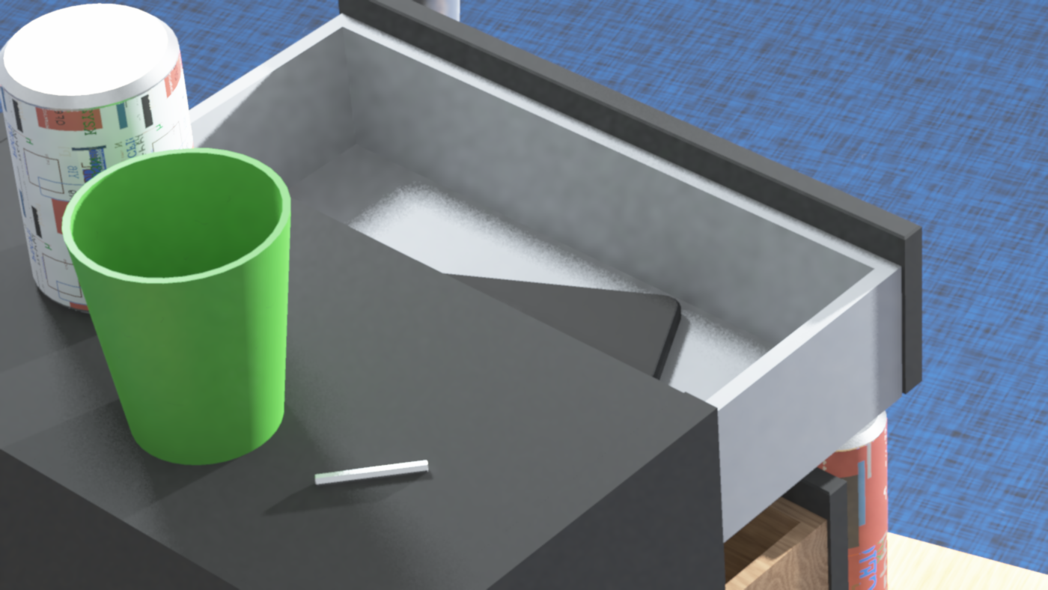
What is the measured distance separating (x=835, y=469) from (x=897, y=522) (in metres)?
1.34

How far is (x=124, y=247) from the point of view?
145.8cm

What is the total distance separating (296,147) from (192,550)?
39.5 centimetres

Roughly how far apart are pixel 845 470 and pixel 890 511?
135.0 cm

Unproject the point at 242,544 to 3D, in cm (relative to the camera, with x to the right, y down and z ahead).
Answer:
(-10.7, 9.5, 141.4)

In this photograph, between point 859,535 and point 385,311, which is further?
point 859,535

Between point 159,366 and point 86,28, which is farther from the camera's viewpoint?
point 86,28

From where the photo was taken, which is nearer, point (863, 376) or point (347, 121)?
point (863, 376)

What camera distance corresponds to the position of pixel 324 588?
4.562 ft

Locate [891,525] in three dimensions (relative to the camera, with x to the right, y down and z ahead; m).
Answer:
(0.321, 0.202, 3.248)

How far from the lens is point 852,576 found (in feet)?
6.46

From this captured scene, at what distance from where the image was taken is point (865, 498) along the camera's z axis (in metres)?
1.94

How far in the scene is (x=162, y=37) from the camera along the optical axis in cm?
149.8

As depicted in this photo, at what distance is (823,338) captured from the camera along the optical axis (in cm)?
155.6

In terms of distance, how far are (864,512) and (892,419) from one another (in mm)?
1425

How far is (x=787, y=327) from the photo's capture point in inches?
64.70

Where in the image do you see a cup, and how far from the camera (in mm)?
(193, 329), 1401 mm

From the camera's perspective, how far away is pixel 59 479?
145.2 cm
